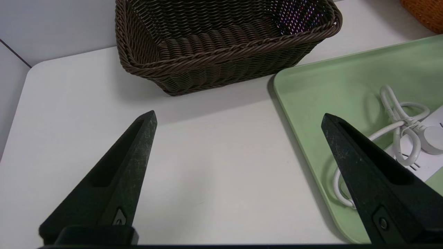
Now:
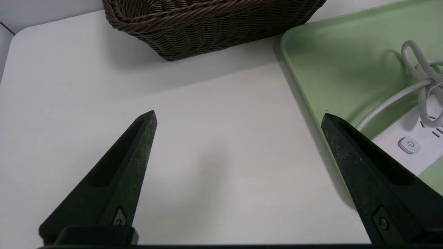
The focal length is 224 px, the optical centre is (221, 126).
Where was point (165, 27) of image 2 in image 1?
[172, 72]
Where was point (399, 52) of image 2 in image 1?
[378, 93]
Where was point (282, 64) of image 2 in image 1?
[275, 102]
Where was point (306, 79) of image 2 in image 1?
[297, 116]
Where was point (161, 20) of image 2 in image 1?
[169, 66]
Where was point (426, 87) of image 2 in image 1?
[400, 127]
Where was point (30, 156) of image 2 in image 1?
[39, 184]
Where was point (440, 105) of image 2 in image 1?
[411, 144]
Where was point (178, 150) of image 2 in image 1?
[179, 181]
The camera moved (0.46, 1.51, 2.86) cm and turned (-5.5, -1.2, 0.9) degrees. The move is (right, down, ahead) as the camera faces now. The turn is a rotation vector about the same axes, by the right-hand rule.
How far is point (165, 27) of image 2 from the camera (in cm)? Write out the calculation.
Same point in image 1: (172, 72)
Lens distortion: small
With the camera's turn undone = (172, 72) rotated by (5.5, 1.2, -0.9) degrees = (175, 50)
Parallax in y = 50 - 27 = 23 px
Pixels from centre = 50 - 126 = -76 px
Depth = (focal length * move down - pixels from centre * move ahead) / parallax = (224 * 1.51 - (-76) * 2.86) / 23 = (338.24 - (-217.36)) / 23 = 555.6 / 23 = 24.2 cm
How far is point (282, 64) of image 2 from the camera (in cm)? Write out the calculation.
Same point in image 1: (275, 102)
Lens distortion: small
With the camera's turn undone = (275, 102) rotated by (5.5, 1.2, -0.9) degrees = (280, 79)
Parallax in y = 79 - 64 = 15 px
Pixels from centre = 79 - 126 = -47 px
Depth = (focal length * move down - pixels from centre * move ahead) / parallax = (224 * 1.51 - (-47) * 2.86) / 15 = (338.24 - (-134.42)) / 15 = 472.66 / 15 = 31.5 cm
